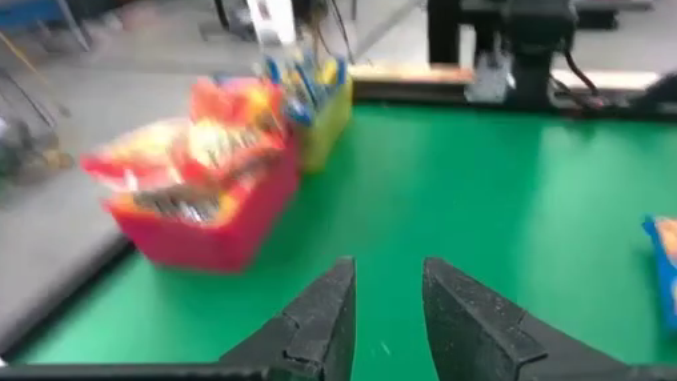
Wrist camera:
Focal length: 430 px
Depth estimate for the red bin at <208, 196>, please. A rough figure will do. 38 cm or so.
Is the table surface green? Yes, the table surface is green.
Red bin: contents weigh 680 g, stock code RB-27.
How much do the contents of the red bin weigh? The contents of the red bin weigh 680 g.
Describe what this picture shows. A blurry view past two dark gripper fingers shows a green tabletop with a red bin of shiny packets, a yellow-green bin behind it, and part of a blue packet at the right edge.
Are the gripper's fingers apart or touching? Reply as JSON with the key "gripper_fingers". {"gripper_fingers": "apart"}
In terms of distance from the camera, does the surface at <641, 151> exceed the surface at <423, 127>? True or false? false
